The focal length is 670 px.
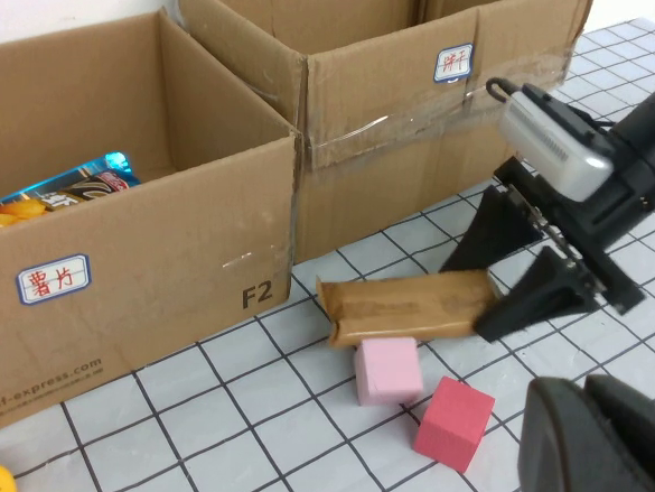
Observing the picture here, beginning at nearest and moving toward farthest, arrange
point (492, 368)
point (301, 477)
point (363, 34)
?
point (301, 477) → point (492, 368) → point (363, 34)

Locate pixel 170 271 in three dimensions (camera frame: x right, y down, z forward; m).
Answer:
(-0.098, 0.016, 0.421)

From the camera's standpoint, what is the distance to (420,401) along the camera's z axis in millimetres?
456

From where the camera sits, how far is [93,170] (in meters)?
0.55

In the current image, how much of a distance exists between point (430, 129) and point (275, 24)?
0.545 ft

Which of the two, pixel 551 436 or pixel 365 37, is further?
pixel 365 37

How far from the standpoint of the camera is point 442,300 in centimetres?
46.3

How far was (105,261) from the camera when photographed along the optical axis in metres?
0.39

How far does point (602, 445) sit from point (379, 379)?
1.155 feet

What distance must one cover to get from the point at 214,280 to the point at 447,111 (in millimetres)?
223

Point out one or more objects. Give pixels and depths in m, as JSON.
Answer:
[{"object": "red cube", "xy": [452, 423], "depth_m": 0.402}, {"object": "packet", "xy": [405, 305], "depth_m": 0.461}, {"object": "pink cube", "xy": [389, 370], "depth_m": 0.434}]

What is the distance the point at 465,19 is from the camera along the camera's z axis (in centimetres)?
47.7

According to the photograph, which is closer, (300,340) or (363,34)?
(300,340)

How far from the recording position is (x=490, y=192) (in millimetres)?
466

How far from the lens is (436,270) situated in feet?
1.82

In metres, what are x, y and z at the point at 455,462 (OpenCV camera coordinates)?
(0.077, 0.131, 0.413)

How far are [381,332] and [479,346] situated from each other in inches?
3.53

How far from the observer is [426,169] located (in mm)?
570
